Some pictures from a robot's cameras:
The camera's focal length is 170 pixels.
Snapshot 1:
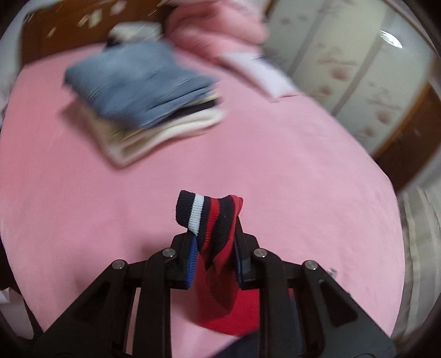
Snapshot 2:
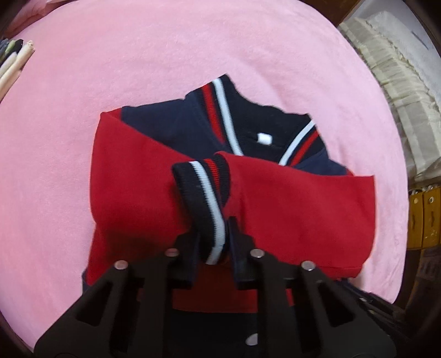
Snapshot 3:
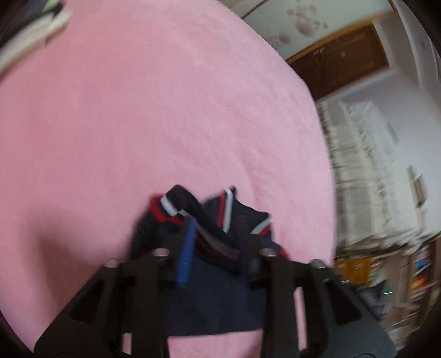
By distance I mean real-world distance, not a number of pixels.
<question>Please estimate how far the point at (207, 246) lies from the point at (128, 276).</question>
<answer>0.095 m</answer>
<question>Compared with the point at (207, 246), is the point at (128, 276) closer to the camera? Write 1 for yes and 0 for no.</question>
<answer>1</answer>
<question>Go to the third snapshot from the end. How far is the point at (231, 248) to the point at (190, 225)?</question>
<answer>0.028 m</answer>
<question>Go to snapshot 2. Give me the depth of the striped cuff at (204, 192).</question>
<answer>0.111 m</answer>
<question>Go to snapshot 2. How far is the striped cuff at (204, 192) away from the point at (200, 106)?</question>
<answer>0.111 m</answer>
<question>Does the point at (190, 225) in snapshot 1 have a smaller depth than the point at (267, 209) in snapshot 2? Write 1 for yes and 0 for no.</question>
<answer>1</answer>
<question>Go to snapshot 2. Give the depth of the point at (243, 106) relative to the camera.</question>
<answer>0.189 m</answer>
